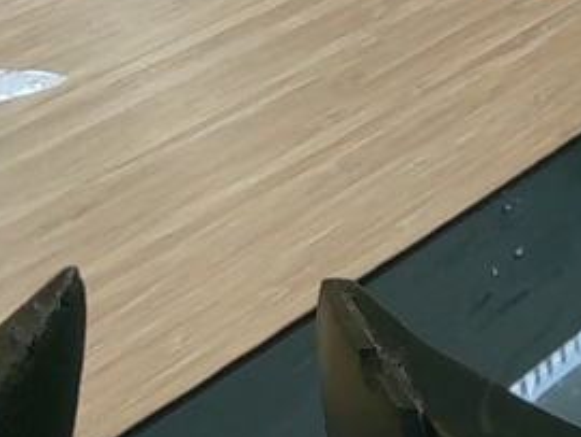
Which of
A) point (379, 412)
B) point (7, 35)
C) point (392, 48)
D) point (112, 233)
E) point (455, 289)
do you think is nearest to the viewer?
point (379, 412)

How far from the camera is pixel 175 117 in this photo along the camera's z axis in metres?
0.305

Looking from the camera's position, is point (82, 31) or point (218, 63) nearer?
point (82, 31)

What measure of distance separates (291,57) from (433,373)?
0.801 ft

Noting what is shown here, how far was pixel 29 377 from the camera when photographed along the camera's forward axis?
95 millimetres

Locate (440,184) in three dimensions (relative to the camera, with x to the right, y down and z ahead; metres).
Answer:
(0.068, -0.016, 0.393)

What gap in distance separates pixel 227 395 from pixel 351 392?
24.8 centimetres

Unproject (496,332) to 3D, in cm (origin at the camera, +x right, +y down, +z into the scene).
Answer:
(10.3, 5.7, 43.9)

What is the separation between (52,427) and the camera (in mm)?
109

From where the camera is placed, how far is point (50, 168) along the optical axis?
0.283 metres

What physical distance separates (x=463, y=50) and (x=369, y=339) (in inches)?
11.52

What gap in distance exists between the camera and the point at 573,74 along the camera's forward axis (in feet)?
1.397

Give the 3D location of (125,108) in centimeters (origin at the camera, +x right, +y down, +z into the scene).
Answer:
(-5.8, -3.9, 29.3)

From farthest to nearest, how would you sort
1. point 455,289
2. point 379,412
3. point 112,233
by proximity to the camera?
point 455,289, point 112,233, point 379,412

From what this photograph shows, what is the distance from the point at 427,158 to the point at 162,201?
0.433 feet

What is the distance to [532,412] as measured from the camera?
8.7cm

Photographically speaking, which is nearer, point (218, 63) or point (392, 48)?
point (218, 63)

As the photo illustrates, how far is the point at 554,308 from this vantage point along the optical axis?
462mm

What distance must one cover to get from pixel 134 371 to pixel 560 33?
0.256 meters

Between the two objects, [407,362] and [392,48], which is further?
[392,48]

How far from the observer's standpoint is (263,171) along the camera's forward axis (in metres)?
0.335

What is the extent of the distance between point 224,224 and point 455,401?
0.246 m

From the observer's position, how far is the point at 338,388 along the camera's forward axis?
4.82 inches
